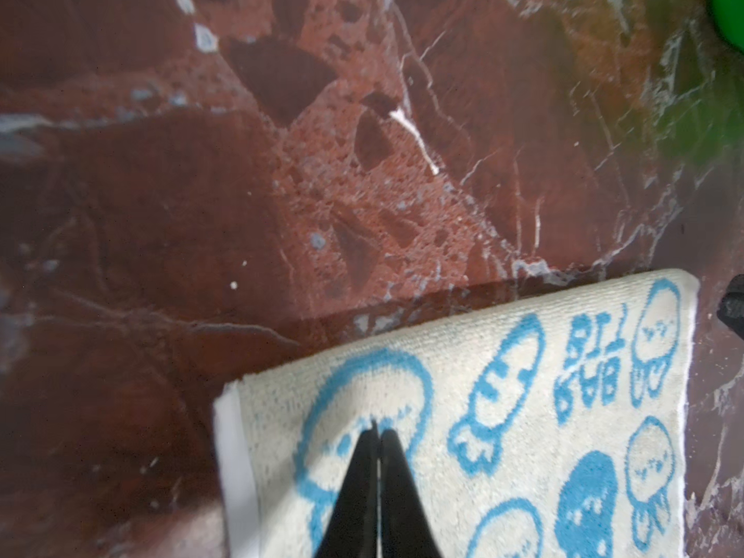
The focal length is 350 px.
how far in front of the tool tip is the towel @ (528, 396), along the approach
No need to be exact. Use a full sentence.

The gripper's remaining advance to be level with the towel @ (528, 396) is 2 inches.

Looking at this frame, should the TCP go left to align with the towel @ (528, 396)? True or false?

False.

